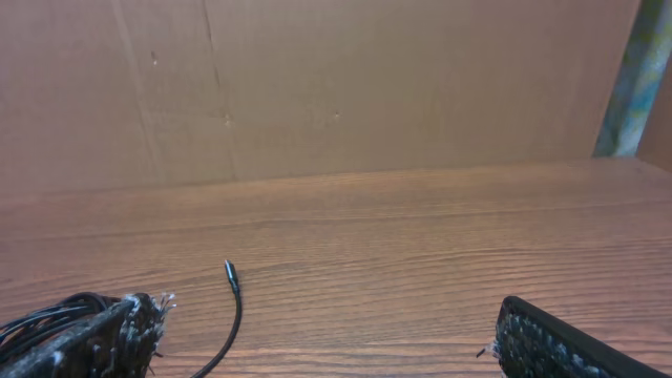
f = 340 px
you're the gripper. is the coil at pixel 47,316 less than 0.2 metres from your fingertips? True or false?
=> False
